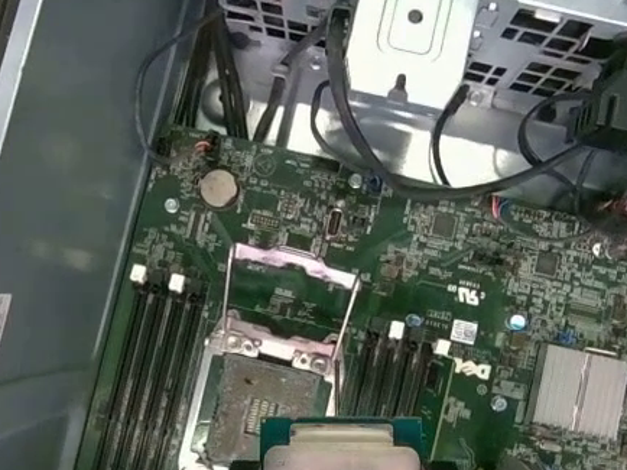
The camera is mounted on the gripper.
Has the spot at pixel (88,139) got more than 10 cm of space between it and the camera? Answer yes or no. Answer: yes
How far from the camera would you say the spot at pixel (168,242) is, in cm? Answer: The camera is 31.1 cm from the spot at pixel (168,242).
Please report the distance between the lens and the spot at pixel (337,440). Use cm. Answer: 15.7 cm, roughly.
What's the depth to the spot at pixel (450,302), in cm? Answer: Around 30.5 cm.
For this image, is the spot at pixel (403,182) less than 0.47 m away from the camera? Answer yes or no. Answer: yes
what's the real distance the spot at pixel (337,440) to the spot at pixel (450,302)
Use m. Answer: Straight line: 0.164 m.
